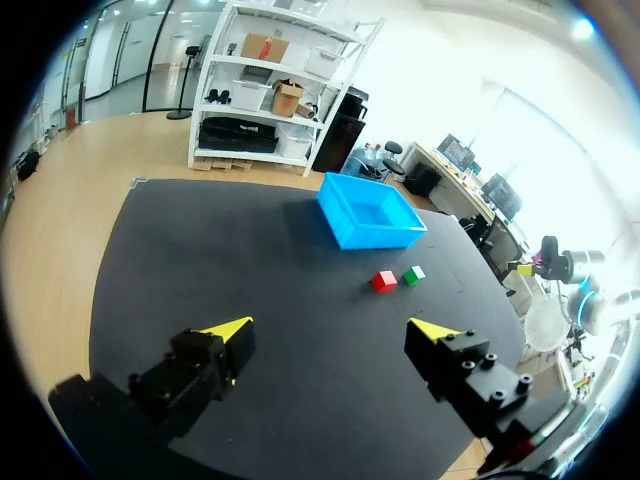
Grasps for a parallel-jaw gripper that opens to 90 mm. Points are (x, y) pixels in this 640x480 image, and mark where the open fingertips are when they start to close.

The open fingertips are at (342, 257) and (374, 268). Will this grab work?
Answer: No

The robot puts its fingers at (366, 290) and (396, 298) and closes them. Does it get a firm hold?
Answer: No

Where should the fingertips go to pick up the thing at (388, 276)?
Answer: [[375, 269], [387, 300]]

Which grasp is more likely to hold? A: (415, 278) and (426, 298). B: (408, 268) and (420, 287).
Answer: B

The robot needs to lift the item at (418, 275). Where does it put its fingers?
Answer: [[403, 265], [420, 291]]

